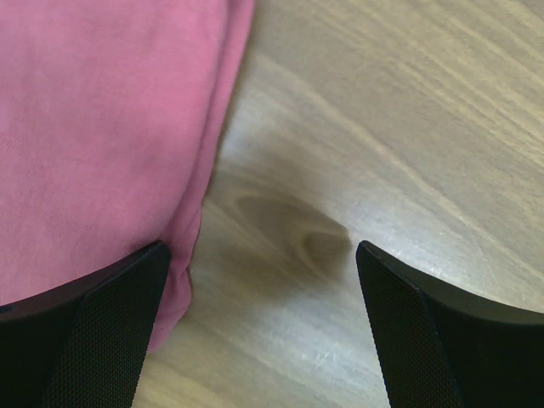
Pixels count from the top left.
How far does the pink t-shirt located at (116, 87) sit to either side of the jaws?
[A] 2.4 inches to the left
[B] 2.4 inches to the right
A
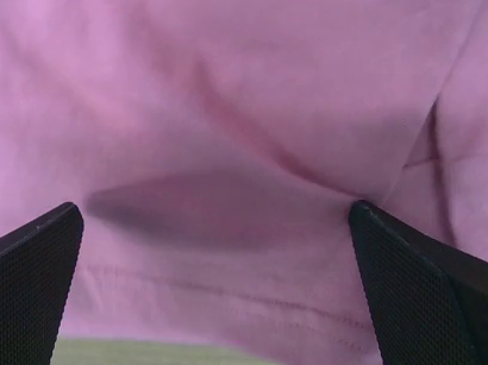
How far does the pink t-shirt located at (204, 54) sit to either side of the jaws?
0.1 inches to the left.
